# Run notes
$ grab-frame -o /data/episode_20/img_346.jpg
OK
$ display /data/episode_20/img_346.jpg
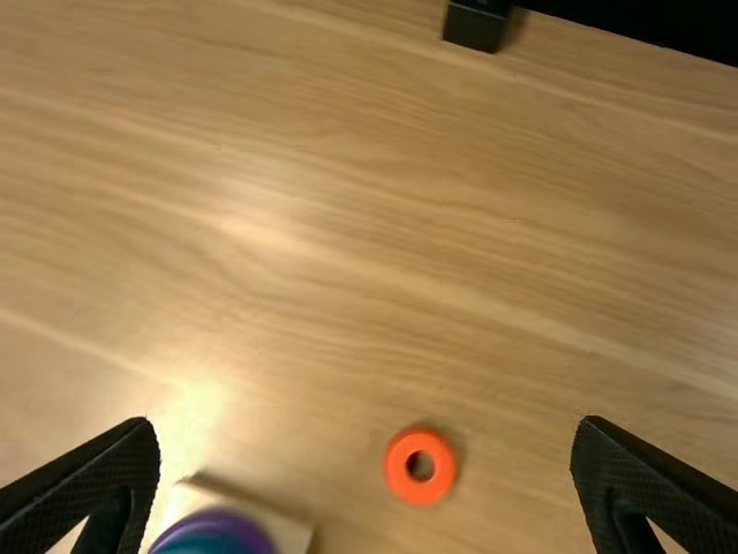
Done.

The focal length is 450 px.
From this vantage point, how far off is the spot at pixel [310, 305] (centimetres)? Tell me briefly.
Roughly 29.6 cm from the viewpoint.
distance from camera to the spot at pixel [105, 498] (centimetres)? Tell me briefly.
7.9 cm, roughly.
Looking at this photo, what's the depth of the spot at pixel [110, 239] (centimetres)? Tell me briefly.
Close to 31.0 cm.
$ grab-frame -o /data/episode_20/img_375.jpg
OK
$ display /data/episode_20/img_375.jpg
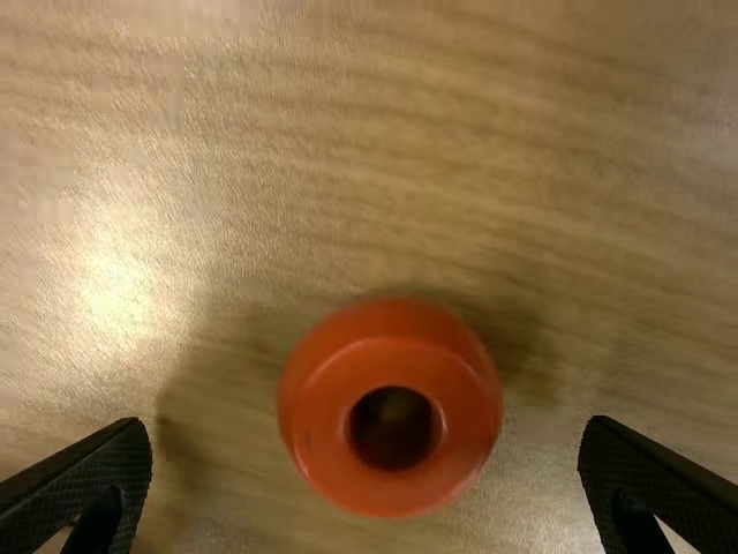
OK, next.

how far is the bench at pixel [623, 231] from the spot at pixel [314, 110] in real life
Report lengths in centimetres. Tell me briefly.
My estimate is 6.7 cm.
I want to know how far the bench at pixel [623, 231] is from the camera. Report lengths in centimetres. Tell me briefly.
Looks like 9.2 cm.
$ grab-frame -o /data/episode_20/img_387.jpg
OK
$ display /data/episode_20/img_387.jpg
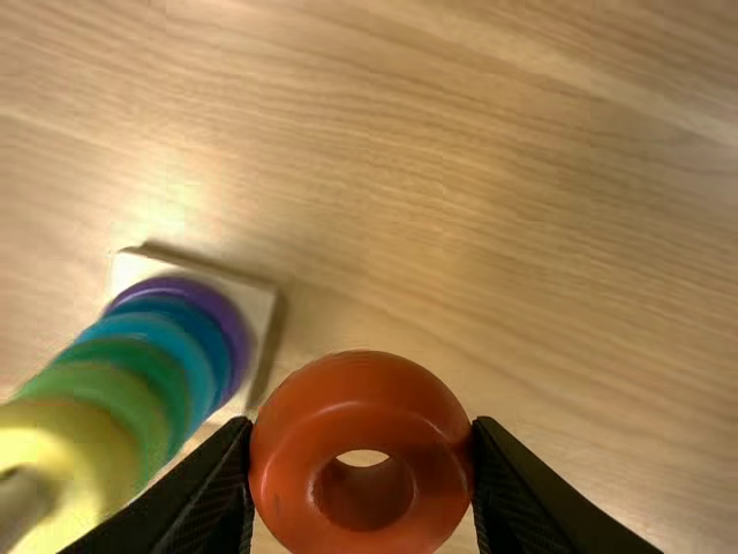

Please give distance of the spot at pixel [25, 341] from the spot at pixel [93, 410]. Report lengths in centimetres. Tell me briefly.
approx 17.1 cm
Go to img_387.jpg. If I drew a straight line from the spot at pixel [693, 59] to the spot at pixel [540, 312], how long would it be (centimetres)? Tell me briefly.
Roughly 15.4 cm in a straight line.
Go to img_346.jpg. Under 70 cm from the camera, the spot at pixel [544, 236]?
yes
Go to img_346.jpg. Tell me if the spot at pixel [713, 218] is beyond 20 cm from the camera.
yes
